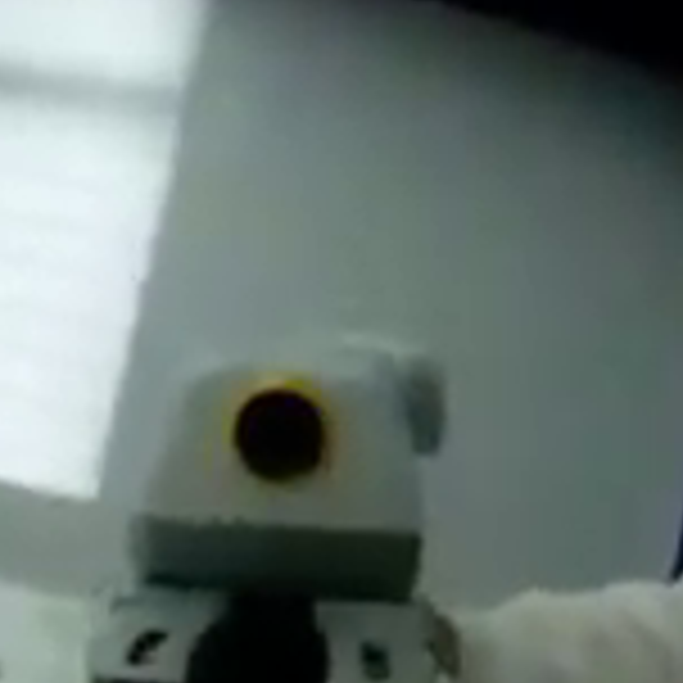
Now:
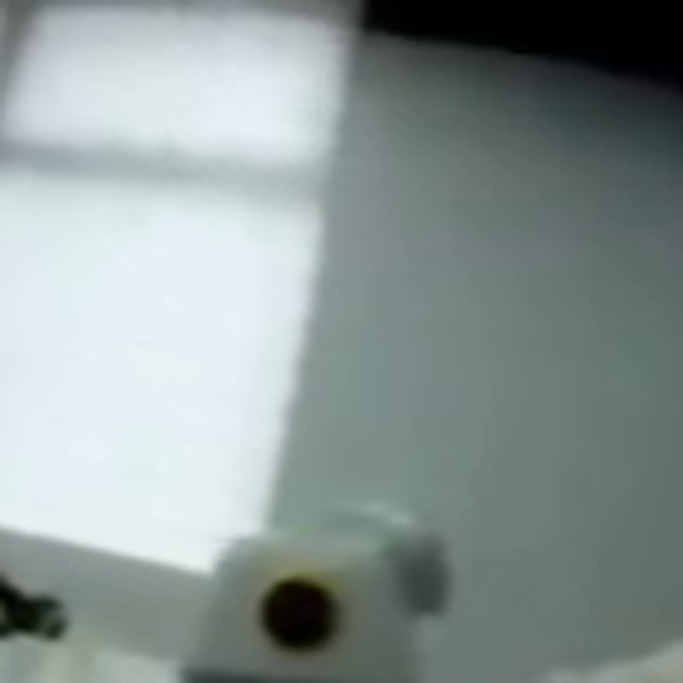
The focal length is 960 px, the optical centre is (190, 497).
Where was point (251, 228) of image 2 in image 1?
[103, 146]
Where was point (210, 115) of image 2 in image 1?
[69, 33]
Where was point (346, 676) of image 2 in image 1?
moved
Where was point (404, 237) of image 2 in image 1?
[258, 163]
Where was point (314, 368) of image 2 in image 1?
[161, 290]
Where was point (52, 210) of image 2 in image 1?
out of view
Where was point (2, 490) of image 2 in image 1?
out of view
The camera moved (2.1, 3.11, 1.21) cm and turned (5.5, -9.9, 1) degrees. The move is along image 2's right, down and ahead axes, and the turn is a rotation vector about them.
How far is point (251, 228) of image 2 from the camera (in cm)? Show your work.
Match in image 1: (103, 146)
Lens distortion: too large to triangulate
Estimated depth ≈ 256.8 cm
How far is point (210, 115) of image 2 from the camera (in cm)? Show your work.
Match in image 1: (69, 33)
Lens distortion: too large to triangulate
Estimated depth ≈ 260.9 cm
